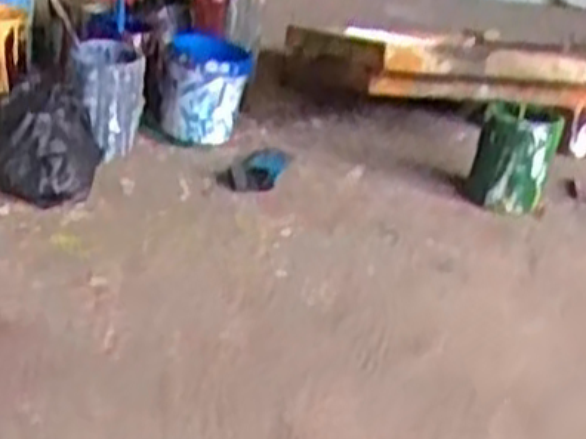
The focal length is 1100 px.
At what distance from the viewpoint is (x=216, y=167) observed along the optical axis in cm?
141.5

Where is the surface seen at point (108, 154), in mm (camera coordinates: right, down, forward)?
(-232, -82, 1376)

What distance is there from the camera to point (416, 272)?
1.285 meters

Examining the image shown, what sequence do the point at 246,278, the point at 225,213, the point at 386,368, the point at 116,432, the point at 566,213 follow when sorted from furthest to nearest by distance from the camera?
the point at 566,213, the point at 225,213, the point at 246,278, the point at 386,368, the point at 116,432

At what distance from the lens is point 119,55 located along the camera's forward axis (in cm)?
139.5

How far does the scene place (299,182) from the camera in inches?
56.34

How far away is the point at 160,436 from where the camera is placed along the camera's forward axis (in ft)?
3.024

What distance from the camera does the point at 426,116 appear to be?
170.7 cm

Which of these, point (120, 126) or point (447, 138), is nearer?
point (120, 126)

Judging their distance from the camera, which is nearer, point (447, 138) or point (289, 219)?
point (289, 219)

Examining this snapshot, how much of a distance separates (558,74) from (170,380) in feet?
2.262

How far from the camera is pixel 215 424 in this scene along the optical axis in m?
0.955

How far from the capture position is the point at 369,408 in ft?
3.334

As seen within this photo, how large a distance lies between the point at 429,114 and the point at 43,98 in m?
0.648

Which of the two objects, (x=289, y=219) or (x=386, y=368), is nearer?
(x=386, y=368)

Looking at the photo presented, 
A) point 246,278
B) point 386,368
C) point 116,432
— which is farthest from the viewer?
point 246,278

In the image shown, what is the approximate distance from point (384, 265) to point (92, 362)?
1.337 feet

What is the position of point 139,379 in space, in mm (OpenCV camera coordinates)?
(-141, 147, 1000)

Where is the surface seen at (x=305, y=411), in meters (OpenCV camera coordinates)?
(0.011, 0.175, 0.997)

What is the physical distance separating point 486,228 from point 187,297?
1.542 feet

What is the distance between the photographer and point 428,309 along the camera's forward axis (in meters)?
1.199

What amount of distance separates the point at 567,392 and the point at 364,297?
0.231m

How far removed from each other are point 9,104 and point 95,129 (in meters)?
0.109
